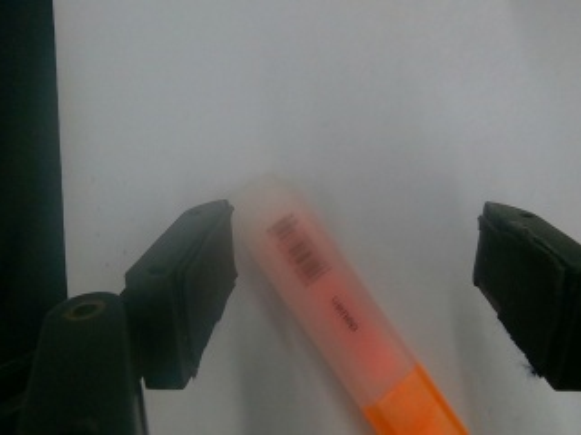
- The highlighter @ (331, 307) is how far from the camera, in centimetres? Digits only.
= 12.9
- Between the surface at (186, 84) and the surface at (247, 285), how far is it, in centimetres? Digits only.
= 8.0
